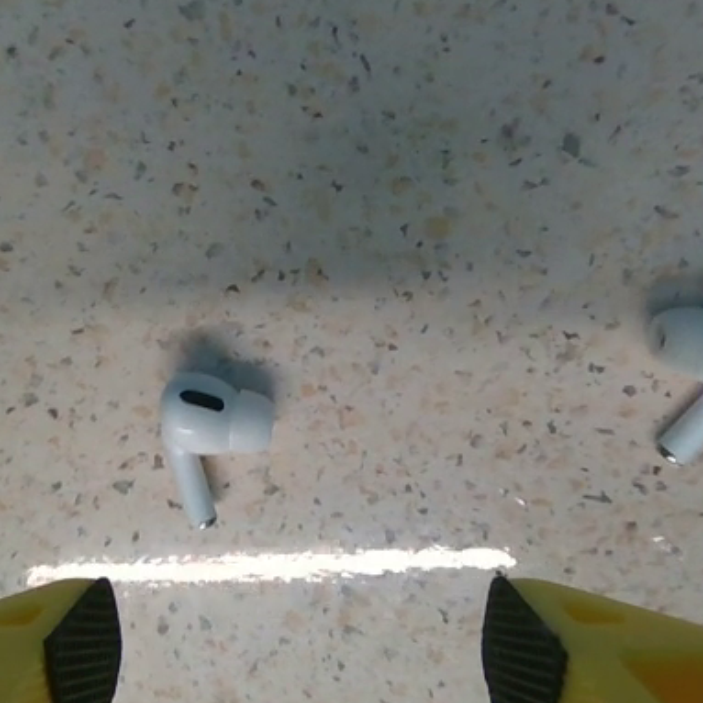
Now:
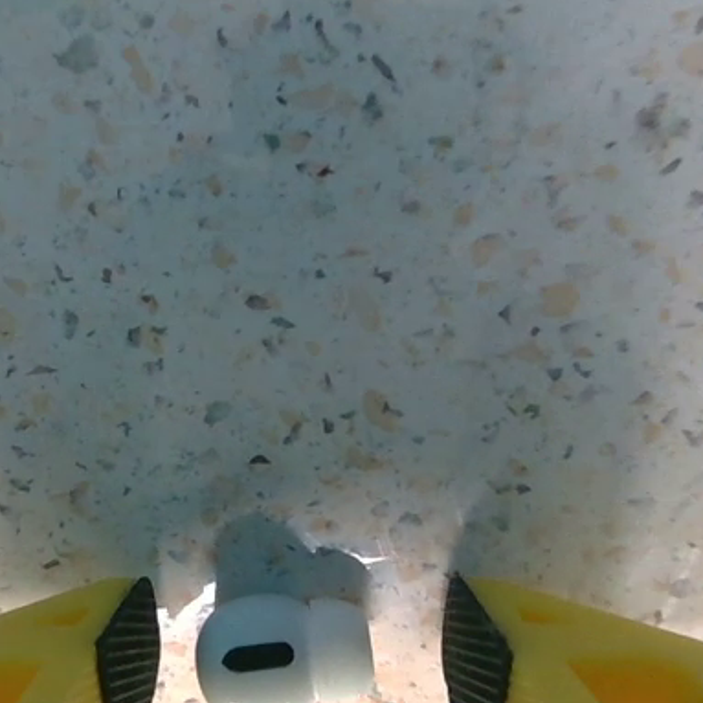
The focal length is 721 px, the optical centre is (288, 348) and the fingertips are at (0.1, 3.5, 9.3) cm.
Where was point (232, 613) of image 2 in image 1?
[190, 377]
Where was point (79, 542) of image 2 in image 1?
[101, 320]
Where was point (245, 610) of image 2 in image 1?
[199, 376]
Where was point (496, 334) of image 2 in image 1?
[396, 240]
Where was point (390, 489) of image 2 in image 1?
[309, 327]
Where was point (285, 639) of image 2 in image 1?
[220, 398]
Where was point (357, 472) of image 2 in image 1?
[291, 311]
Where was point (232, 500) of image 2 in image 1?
[208, 312]
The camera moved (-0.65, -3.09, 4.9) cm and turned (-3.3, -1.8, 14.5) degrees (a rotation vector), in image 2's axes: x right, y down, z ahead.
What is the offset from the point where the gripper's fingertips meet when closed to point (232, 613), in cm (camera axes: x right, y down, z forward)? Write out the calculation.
In image 1: (190, 377)
Lens distortion: small
Without the rotation = (190, 377) rotated by (3.3, 1.8, -14.5) degrees = (218, 357)
Parallax in y = 357 - 613 = -256 px
Pixels from centre = 357 - 348 = 9 px
Depth = (focal length · move down - pixels from centre · move ahead) / parallax = (721 · (-3.09) - 9 · 4.9) / (-256) = (-2227.89 - 44.1) / (-256) = -2271.99 / (-256) = 8.9 cm
Right of the camera = (x - centre x) · depth / focal length = (232 - 288) · 8.9 / 721 = -0.7 cm
Down from the camera = (y - centre y) · depth / focal length = (613 - 348) · 8.9 / 721 = 3.3 cm
From the fingertips = (right, down, depth) - fingertips = (-0.7, 3.3, 8.9) - (0.1, 3.5, 9.3) = (-0.8, -0.2, -0.4) cm
Would closing now pinch that exact spot? yes
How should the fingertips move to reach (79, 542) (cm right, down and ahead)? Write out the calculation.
In image 1: (101, 320)
Lens distortion: small
Without the rotation = (101, 320) rotated by (3.3, 1.8, -14.5) degrees = (118, 324)
Parallax in y = 324 - 542 = -218 px
Pixels from centre = 324 - 348 = -24 px
Depth = (focal length · move down - pixels from centre · move ahead) / parallax = (721 · (-3.09) - (-24) · 4.9) / (-218) = (-2227.89 - (-117.6)) / (-218) = -2110.29 / (-218) = 9.7 cm
Right of the camera = (x - centre x) · depth / focal length = (79 - 288) · 9.7 / 721 = -2.8 cm
Down from the camera = (y - centre y) · depth / focal length = (542 - 348) · 9.7 / 721 = 2.6 cm
From the fingertips = (right, down, depth) - fingertips = (-2.8, 2.6, 9.7) - (0.1, 3.5, 9.3) = (-2.9, -0.9, 0.4) cm
Would closing now pinch that exact spot? maybe
